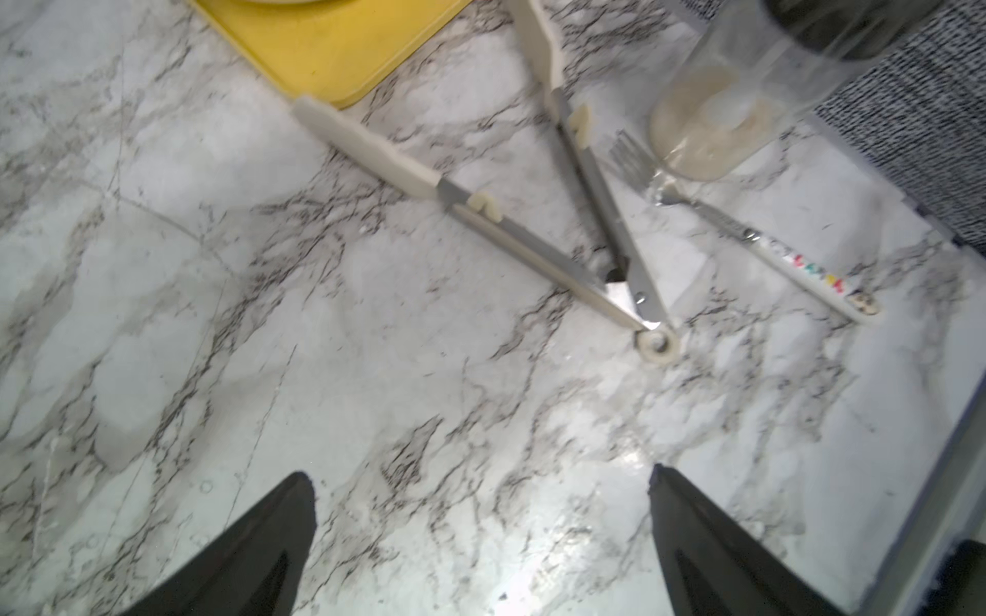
fingertip distance (the yellow tray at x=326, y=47) - 10.4 in.
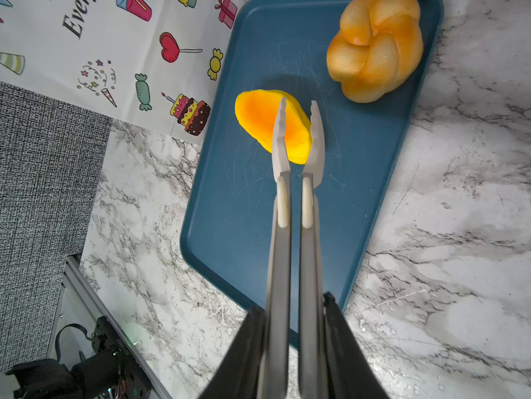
fingertip distance (the blue tray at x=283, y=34) - 12.6 in.
